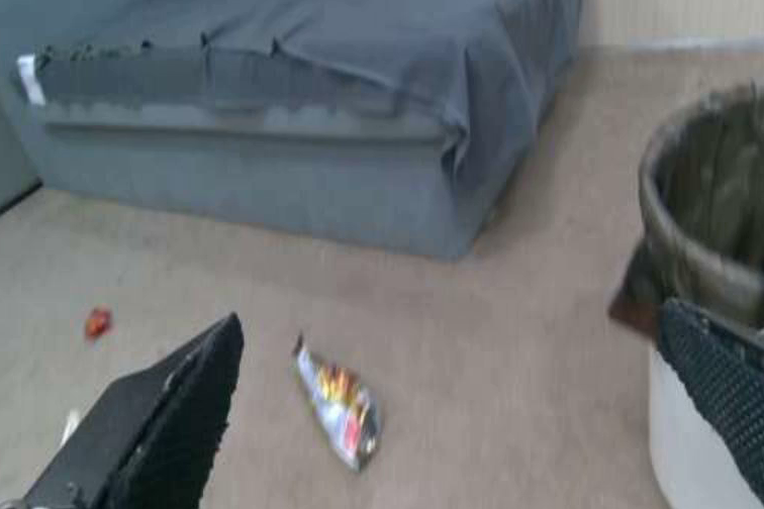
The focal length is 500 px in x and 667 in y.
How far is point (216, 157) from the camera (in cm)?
101.5
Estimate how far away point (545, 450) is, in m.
0.55
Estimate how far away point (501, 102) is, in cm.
73.3
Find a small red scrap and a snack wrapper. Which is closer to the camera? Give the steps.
Small red scrap: pixel (97, 323), depth ≈ 88.3 cm
Snack wrapper: pixel (341, 408), depth ≈ 64.1 cm
Depths: 64.1 < 88.3
Closer to the camera: snack wrapper
